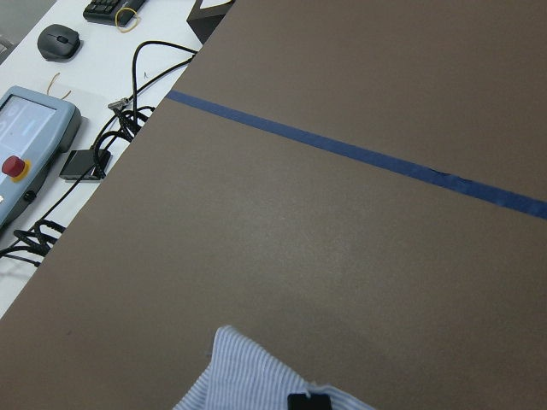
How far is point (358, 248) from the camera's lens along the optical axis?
0.24m

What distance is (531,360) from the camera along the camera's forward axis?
18.5 centimetres

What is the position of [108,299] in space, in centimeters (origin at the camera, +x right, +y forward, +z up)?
(-12.6, 30.1, -7.3)

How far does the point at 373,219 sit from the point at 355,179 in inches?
1.30

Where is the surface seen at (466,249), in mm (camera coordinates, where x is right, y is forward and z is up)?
(106, 219, -26)

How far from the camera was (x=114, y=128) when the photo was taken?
0.59 metres

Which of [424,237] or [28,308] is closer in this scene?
[424,237]

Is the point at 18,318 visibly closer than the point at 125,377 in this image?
No

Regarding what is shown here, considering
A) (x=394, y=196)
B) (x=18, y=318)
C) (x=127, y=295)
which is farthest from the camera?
(x=18, y=318)

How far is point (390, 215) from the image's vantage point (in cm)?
24.5

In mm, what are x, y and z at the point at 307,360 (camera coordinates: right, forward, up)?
(18, 224, -89)

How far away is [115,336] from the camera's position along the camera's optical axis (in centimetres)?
28.2

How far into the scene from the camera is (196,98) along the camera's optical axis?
0.37 metres

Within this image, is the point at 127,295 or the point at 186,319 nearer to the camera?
the point at 186,319

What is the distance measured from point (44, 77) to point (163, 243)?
64.0cm

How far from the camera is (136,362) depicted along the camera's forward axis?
266 mm

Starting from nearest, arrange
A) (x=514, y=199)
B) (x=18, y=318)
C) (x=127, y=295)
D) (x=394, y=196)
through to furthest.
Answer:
1. (x=514, y=199)
2. (x=394, y=196)
3. (x=127, y=295)
4. (x=18, y=318)

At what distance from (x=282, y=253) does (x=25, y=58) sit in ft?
2.80

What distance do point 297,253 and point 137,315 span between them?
126 millimetres

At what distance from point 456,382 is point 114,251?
260mm

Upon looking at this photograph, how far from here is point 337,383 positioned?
0.698ft

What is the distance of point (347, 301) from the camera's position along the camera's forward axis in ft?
0.76

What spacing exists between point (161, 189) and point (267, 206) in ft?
0.34
